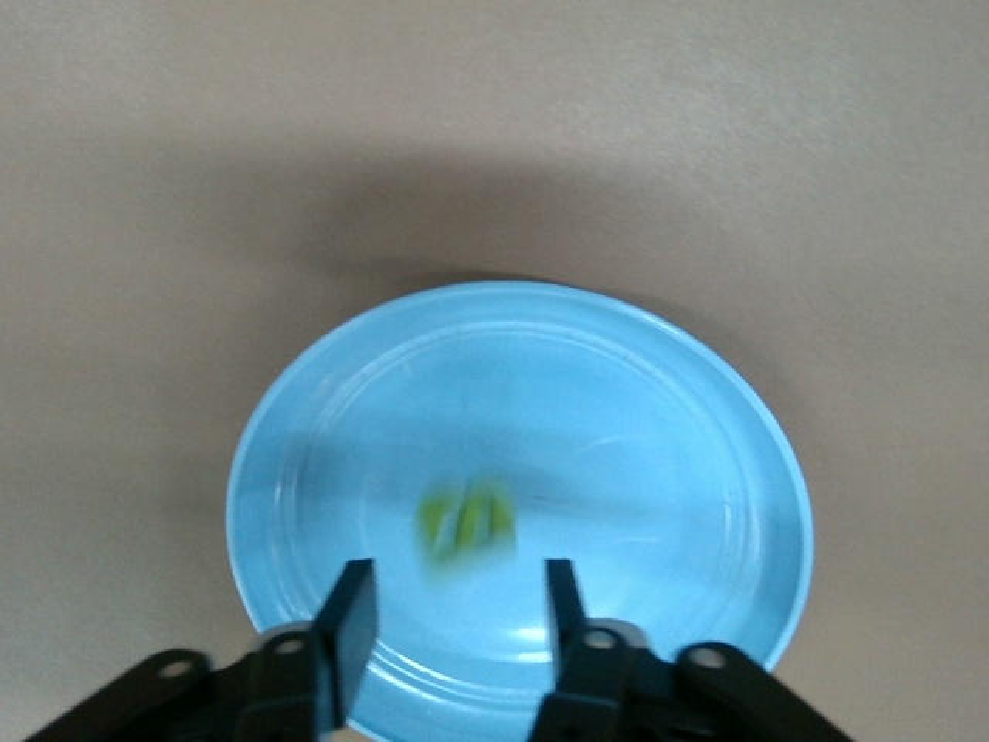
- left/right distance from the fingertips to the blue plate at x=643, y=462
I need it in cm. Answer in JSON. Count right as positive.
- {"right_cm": 6.2}
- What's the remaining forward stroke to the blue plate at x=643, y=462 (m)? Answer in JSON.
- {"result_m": 0.046}
